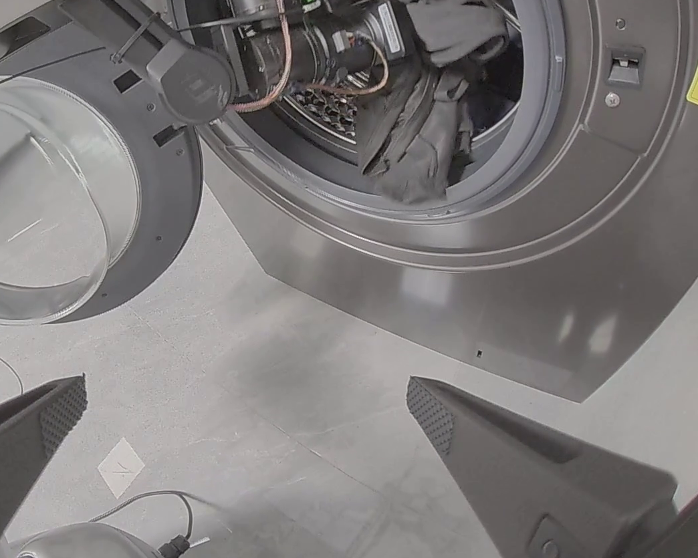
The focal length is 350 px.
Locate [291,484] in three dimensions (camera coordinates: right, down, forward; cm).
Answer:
(-6.8, 31.2, 49.9)

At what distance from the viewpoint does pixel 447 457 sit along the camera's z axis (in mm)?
100

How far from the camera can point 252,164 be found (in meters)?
0.400

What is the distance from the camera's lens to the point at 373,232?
38.6 cm

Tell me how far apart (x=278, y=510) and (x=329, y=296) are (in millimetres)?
350

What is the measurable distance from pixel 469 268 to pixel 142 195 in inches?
14.48

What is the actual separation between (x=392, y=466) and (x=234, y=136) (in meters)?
0.491

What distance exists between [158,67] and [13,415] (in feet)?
0.719

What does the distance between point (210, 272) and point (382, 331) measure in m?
0.420

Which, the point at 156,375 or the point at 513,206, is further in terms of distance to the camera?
the point at 156,375

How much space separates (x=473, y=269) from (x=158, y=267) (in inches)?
15.52

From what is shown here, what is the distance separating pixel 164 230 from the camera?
401 millimetres

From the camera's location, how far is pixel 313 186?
36.9cm

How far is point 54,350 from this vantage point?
2.390 feet

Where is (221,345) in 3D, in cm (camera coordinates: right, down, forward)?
(-24.2, 13.7, 65.9)

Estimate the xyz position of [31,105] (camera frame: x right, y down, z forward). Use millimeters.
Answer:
(-307, -164, 217)

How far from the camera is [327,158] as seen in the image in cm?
38.3

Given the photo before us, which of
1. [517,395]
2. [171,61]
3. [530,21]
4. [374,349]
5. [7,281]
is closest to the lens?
[530,21]

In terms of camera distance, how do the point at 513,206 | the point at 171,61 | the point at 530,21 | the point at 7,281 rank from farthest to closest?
the point at 7,281 → the point at 513,206 → the point at 171,61 → the point at 530,21

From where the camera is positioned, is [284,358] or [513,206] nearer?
[513,206]

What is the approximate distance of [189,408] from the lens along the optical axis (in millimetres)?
593

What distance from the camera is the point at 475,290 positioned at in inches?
14.68
